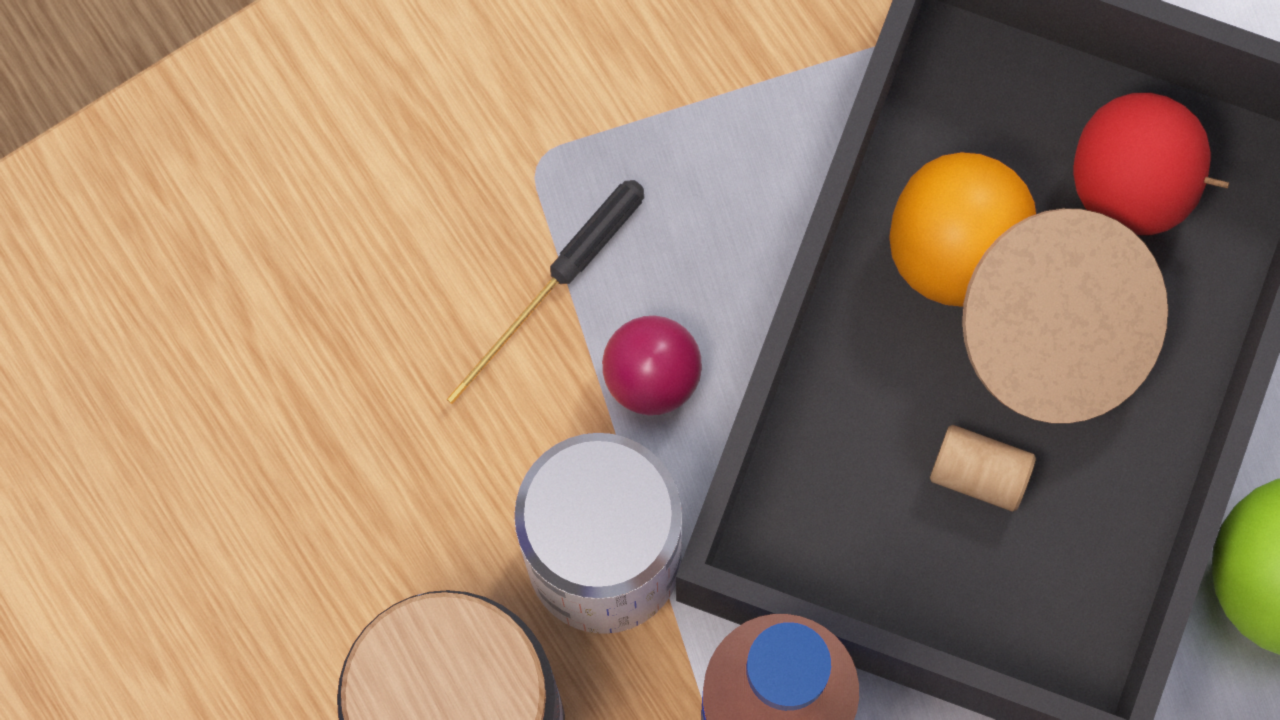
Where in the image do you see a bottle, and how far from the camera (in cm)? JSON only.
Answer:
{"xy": [780, 673], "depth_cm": 118.9}

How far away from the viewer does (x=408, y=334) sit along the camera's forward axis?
1.453 metres

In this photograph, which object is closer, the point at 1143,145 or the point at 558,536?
the point at 558,536

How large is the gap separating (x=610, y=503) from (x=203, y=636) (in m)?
0.218

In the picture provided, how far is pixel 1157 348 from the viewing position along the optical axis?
1.413m

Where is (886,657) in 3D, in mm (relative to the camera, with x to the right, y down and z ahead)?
(100, 121, 1354)

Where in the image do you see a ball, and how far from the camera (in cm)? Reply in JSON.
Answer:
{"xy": [652, 365], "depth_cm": 140.5}

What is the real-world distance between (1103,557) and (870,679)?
113 millimetres

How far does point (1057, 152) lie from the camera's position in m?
1.462

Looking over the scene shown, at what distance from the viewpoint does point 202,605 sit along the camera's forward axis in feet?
4.690

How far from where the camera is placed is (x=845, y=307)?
1449mm

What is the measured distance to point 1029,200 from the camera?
140.8 cm

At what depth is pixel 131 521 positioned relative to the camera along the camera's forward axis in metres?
1.437

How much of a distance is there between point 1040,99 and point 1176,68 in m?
0.061

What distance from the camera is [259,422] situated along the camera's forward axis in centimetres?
144.5

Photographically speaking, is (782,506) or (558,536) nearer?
(558,536)

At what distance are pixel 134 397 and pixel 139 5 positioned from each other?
30.68 inches

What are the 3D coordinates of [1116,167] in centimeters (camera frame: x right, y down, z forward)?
(20.0, -8.1, 140.3)
